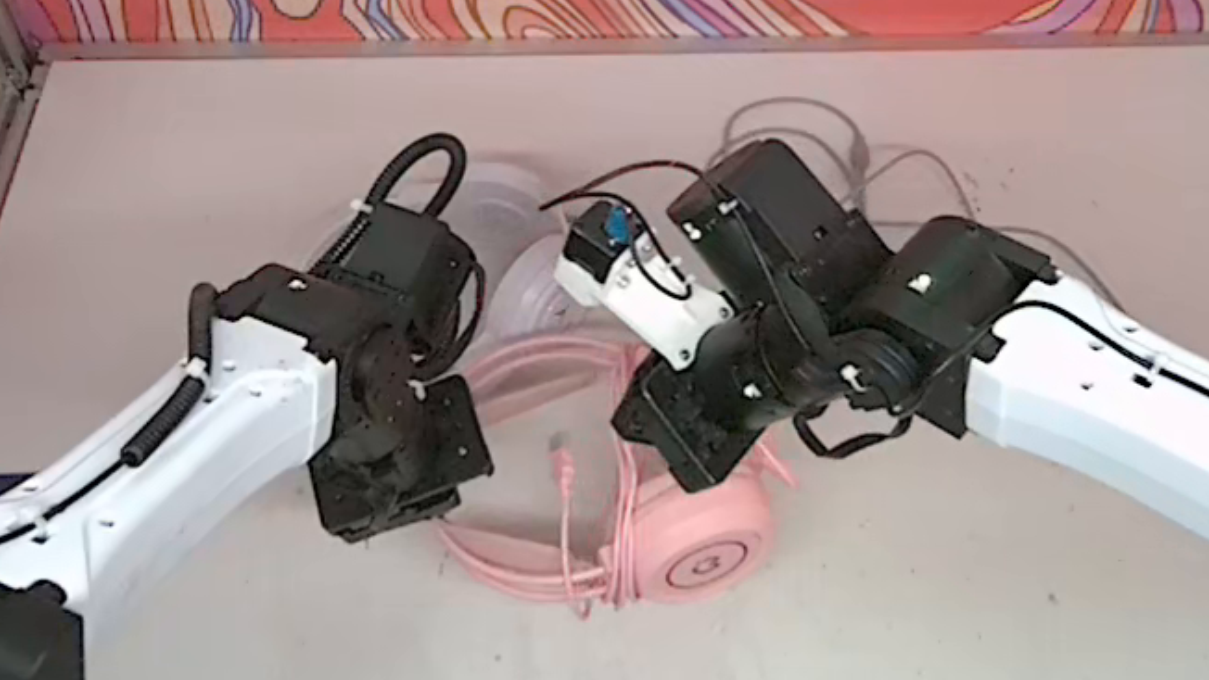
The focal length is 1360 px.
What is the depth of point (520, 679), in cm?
87.0
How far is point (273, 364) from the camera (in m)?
0.59
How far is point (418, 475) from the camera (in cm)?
76.3
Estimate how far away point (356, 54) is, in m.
1.26
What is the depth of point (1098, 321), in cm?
54.1
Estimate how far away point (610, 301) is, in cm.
71.1
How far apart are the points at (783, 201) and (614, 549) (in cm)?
27.9
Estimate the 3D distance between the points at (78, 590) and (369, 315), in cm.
19.6
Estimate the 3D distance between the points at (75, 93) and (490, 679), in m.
0.69
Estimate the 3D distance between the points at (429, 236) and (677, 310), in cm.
13.6
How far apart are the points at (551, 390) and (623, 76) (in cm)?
45.7
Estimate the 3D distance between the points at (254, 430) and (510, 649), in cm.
38.4
